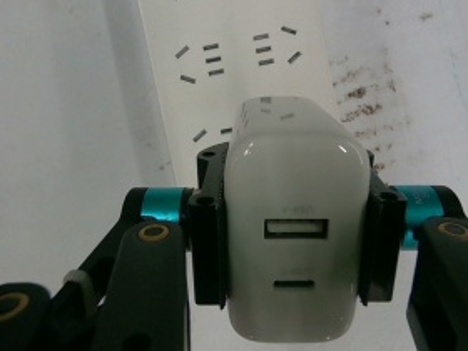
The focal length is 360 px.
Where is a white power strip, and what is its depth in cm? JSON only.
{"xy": [228, 2], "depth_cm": 17.8}
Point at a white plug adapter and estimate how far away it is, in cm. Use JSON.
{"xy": [296, 169], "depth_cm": 7.5}
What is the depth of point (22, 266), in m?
0.205
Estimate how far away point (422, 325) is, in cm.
7.0
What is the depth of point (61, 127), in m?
0.205
